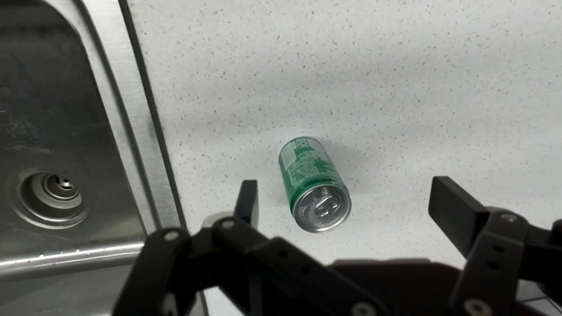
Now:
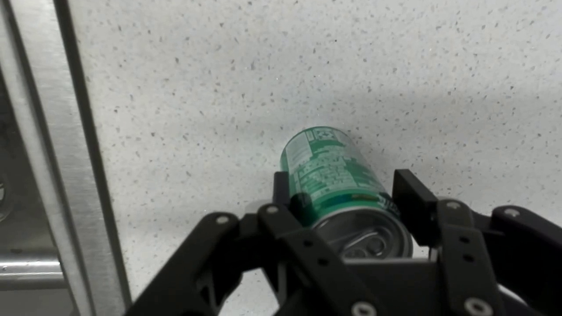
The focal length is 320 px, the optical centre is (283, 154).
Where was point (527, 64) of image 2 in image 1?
[425, 86]
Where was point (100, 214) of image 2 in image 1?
[173, 206]
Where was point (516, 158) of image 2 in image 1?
[429, 141]
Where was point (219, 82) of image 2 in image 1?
[240, 120]
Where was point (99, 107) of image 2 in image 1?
[169, 143]
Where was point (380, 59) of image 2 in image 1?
[335, 95]
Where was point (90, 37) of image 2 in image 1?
[163, 104]
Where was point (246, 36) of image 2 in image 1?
[254, 92]
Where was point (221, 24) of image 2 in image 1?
[239, 88]
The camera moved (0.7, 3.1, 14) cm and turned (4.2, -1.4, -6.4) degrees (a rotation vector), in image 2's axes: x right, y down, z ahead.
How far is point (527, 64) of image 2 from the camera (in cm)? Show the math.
In image 1: (425, 86)
Lens distortion: small
Corrected for the turn = (425, 86) rotated by (-4.2, 1.4, 6.4) degrees = (438, 126)
Parallax in x = 438 - 527 = -89 px
Pixels from centre = 438 - 283 = 155 px
Depth = (focal length * move right - pixels from centre * move ahead) / parallax = (320 * 0.7 - 155 * 14) / (-89) = (224 - 2170) / (-89) = -1946 / (-89) = 21.9 cm
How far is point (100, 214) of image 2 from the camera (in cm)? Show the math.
In image 1: (173, 206)
Lens distortion: small
Corrected for the turn = (173, 206) rotated by (-4.2, 1.4, 6.4) degrees = (174, 218)
Parallax in x = 174 - 100 = 74 px
Pixels from centre = 174 - 283 = -109 px
Depth = (focal length * move right - pixels from centre * move ahead) / parallax = (320 * 0.7 - (-109) * 14) / 74 = (224 - (-1526)) / 74 = 1750 / 74 = 23.6 cm
